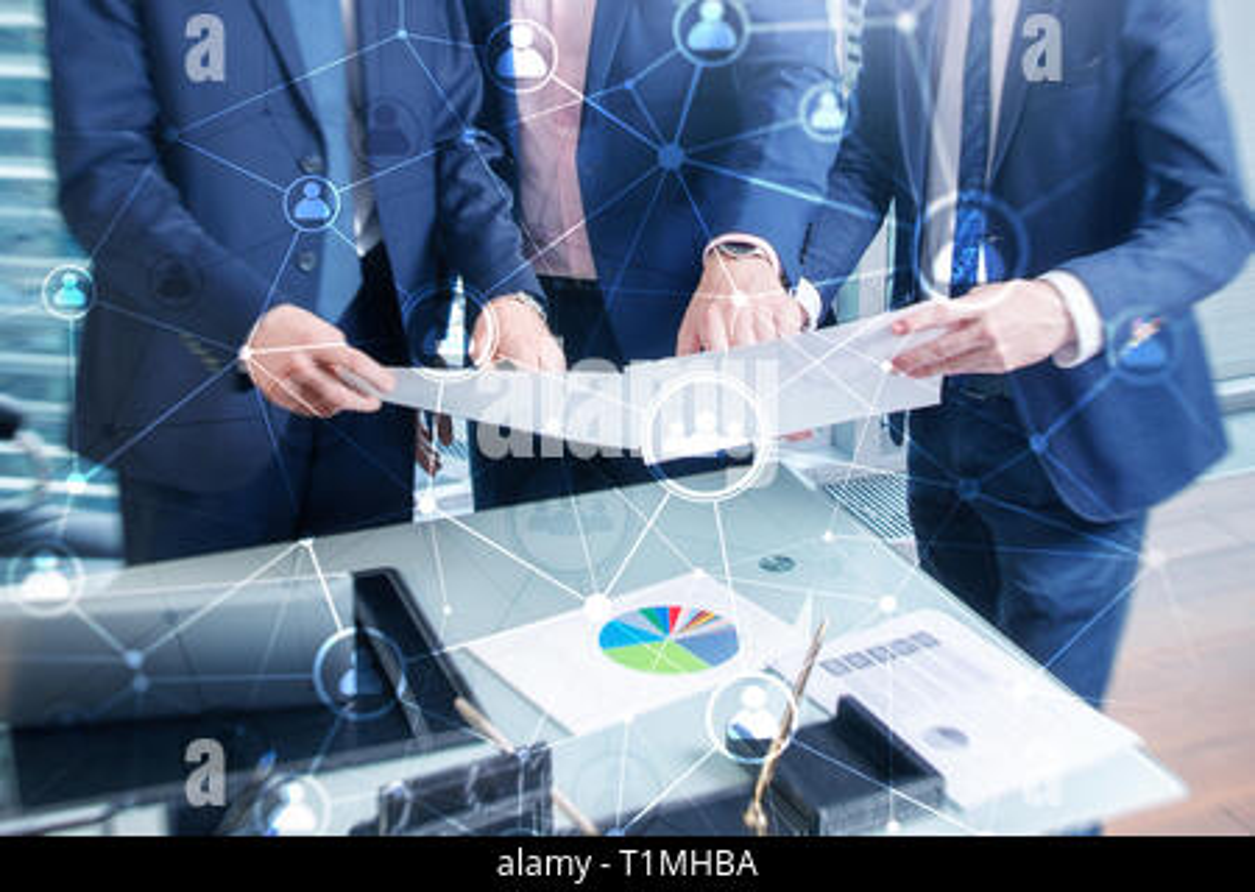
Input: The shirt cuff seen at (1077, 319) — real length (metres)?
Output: approximately 0.100m
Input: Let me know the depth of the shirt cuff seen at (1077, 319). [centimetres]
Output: approximately 144.3cm
